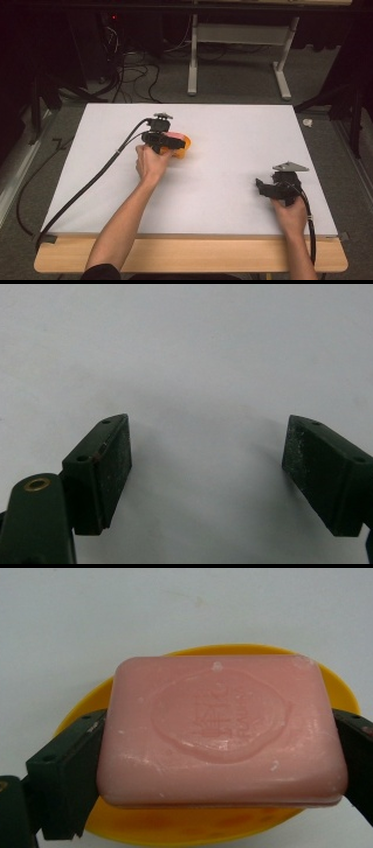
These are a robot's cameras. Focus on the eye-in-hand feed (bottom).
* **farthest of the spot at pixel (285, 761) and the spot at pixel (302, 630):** spot at pixel (302, 630)
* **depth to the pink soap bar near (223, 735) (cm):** 7.2
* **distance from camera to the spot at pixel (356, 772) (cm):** 7.5
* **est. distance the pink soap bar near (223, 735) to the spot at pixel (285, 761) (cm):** 1.8
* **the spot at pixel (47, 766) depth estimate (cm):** 6.1
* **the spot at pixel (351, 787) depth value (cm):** 7.6
